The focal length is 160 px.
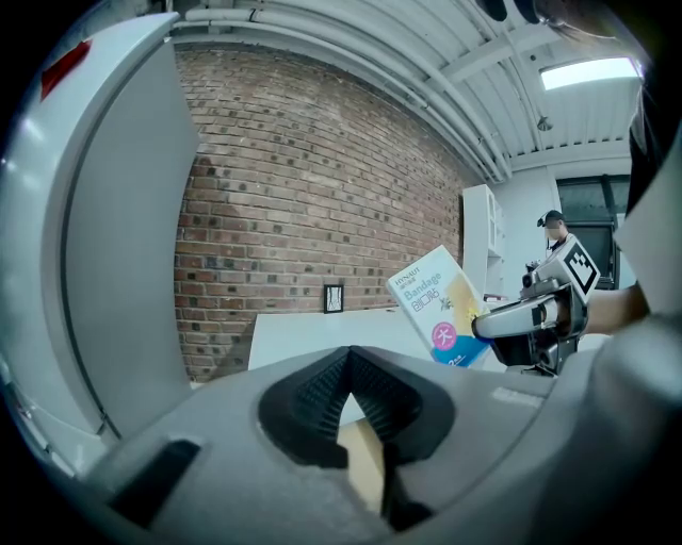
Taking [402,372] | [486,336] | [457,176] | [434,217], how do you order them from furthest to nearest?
[457,176] > [434,217] > [486,336] > [402,372]

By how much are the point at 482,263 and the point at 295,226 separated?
5.326 ft

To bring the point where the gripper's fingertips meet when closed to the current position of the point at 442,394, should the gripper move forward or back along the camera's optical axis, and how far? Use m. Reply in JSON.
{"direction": "back", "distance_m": 0.063}

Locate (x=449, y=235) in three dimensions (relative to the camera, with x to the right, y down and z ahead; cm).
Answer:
(100.1, -33.6, 136.6)

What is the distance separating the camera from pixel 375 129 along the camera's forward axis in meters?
0.902

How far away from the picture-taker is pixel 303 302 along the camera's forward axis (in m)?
0.789

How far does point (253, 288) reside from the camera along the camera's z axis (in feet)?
2.216

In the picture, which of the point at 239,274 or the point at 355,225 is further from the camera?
the point at 355,225

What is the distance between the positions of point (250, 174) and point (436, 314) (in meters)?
0.861

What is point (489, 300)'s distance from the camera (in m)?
1.246

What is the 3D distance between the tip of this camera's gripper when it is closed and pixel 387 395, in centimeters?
4.3

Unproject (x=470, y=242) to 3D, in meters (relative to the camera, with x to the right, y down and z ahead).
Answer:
(1.245, -0.284, 1.344)

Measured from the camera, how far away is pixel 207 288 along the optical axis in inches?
22.84

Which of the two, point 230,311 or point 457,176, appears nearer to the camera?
point 230,311

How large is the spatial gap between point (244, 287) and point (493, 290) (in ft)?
8.242

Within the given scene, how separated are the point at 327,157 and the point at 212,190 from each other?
0.604 meters

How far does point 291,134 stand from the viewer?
0.673 metres

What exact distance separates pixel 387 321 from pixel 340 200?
2.236ft

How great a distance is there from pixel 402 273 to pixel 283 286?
67.1cm

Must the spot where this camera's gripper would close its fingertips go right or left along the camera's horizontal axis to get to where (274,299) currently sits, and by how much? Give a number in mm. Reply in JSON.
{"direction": "left", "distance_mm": 340}

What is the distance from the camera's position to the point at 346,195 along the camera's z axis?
0.849m

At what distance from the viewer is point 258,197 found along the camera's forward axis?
25.55 inches

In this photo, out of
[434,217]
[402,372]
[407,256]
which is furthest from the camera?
[434,217]

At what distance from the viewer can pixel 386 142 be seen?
95.0 centimetres

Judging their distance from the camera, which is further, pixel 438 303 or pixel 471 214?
pixel 471 214

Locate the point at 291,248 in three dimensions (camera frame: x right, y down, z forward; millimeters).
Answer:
(-252, -107, 743)

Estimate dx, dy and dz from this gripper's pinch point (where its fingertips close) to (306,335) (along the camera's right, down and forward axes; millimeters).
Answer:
(-145, 181, 438)
